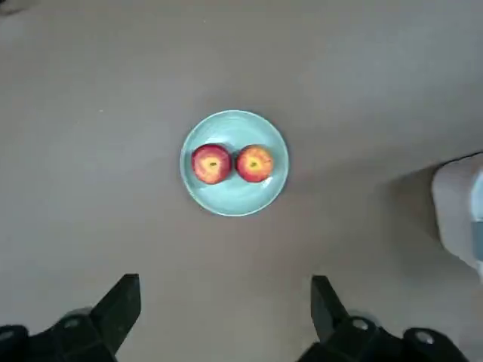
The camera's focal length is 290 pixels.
tcp to the plate along the approach axis, how far
Answer in centimeters.

41.6 cm

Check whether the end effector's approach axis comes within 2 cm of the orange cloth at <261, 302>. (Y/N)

Orange cloth not found

